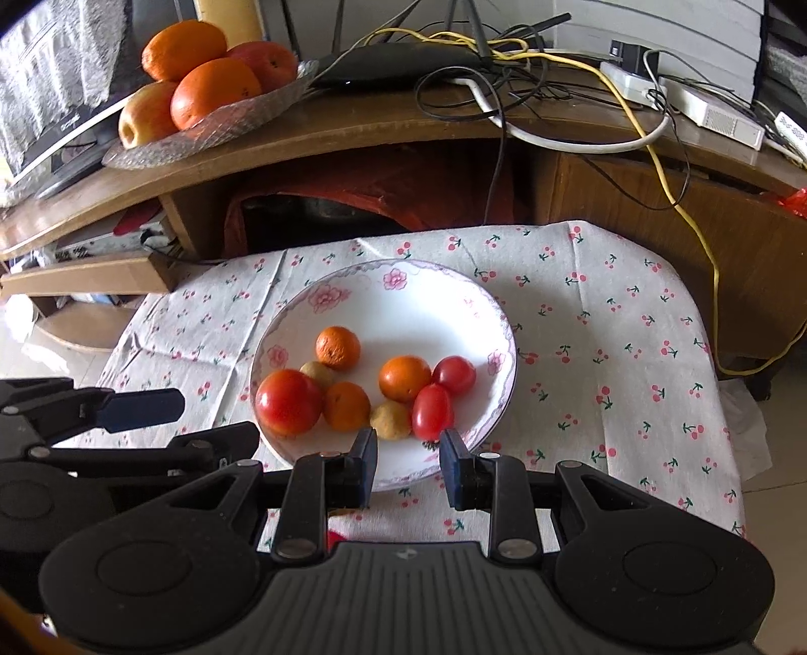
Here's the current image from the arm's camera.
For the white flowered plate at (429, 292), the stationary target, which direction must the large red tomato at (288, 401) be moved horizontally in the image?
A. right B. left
A. right
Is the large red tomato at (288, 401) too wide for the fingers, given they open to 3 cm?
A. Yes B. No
A. Yes
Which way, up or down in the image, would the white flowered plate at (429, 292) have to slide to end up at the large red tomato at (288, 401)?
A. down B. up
A. down
